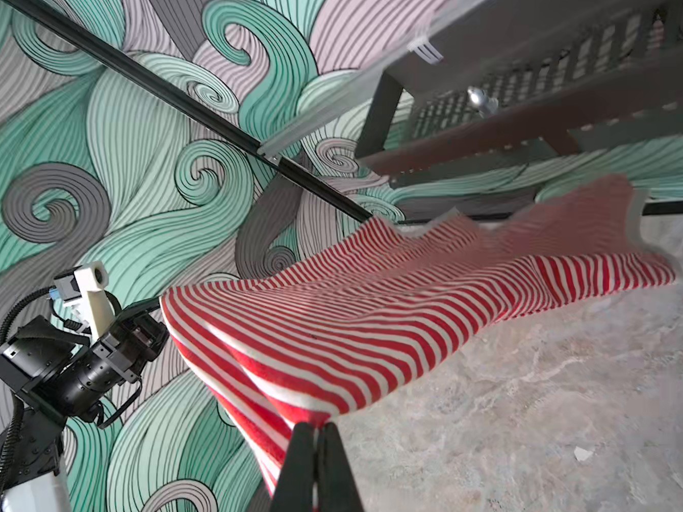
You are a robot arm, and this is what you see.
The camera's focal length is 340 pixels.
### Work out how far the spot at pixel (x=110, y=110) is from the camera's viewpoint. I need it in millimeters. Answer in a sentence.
From the lens, the spot at pixel (x=110, y=110) is about 668 mm away.

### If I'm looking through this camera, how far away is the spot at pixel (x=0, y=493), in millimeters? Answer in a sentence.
Relative to the camera, the spot at pixel (x=0, y=493) sits at a depth of 373 mm.

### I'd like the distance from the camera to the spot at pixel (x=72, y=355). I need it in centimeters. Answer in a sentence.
Relative to the camera, the spot at pixel (x=72, y=355) sits at a depth of 42.4 cm.

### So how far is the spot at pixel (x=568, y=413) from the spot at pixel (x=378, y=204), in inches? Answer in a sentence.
The distance of the spot at pixel (x=568, y=413) from the spot at pixel (x=378, y=204) is about 22.8 in.

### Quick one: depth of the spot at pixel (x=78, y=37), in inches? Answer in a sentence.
The spot at pixel (x=78, y=37) sits 24.4 in from the camera.

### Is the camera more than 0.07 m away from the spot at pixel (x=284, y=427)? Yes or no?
Yes

